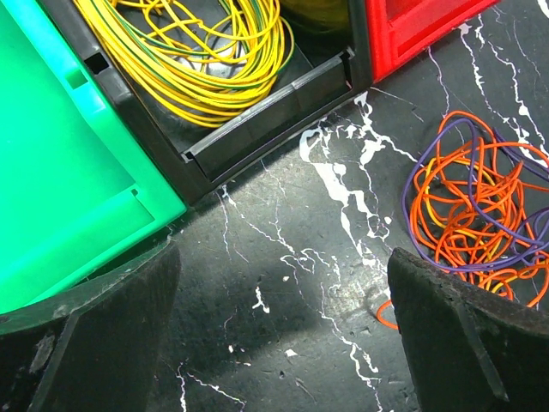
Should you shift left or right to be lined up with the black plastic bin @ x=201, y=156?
Left
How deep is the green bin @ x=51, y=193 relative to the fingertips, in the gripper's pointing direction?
5.5 centimetres
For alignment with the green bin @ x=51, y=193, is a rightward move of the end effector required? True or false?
False
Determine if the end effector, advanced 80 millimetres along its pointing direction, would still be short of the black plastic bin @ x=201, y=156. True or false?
False
